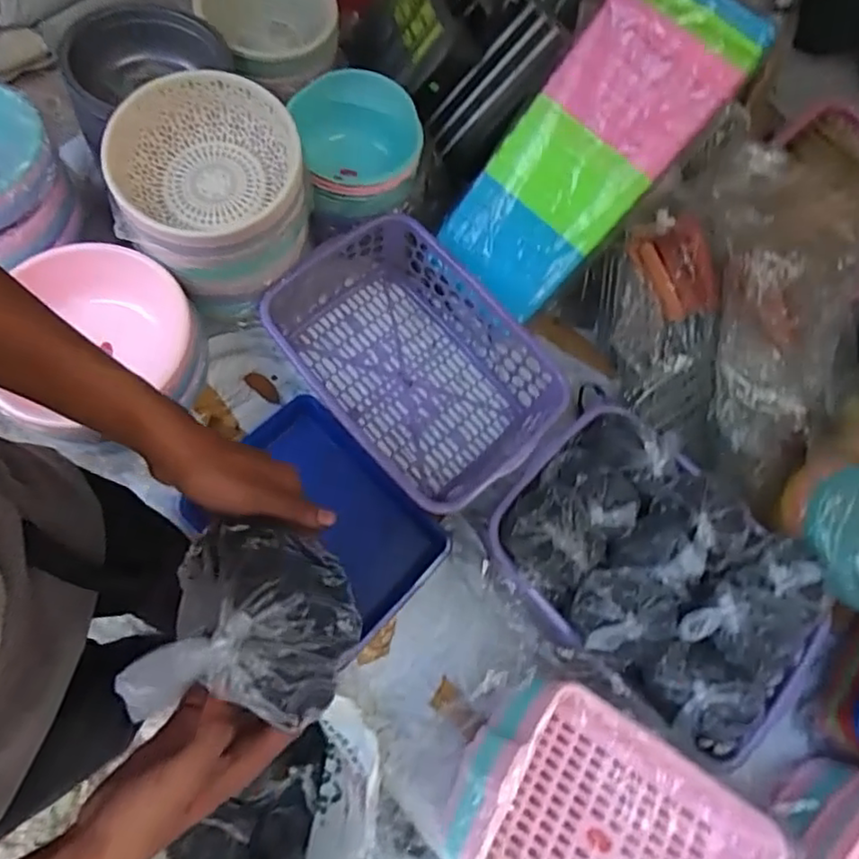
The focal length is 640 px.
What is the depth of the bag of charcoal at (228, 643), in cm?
41.3
